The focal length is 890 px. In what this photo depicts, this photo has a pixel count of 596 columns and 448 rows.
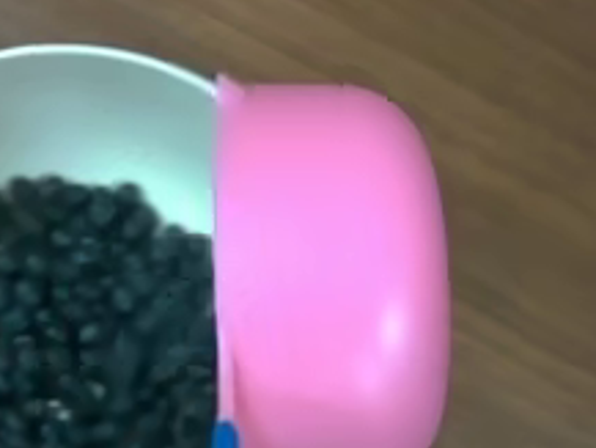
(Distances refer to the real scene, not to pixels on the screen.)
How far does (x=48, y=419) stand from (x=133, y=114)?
102mm

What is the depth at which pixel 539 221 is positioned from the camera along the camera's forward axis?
409 mm

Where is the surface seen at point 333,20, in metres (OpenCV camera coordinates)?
(0.015, -0.088, 0.406)

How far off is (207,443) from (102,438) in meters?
0.037

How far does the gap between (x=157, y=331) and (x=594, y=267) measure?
0.699ft

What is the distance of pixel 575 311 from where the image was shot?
1.320ft

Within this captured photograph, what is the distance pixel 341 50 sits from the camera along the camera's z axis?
0.404 metres

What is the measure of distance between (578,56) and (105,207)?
0.799 feet

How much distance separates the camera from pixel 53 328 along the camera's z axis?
28.4 cm

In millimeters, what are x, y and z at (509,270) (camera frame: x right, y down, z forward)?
(93, 22, 399)

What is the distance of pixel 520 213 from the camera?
40.7cm

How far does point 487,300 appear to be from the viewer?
1.288 ft

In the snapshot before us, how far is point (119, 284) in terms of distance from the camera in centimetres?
29.8

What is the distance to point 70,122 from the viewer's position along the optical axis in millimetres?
294

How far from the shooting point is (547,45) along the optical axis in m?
0.431

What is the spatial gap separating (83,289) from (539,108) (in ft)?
0.770

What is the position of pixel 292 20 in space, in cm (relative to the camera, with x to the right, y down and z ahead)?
(-0.3, -8.7, 40.1)
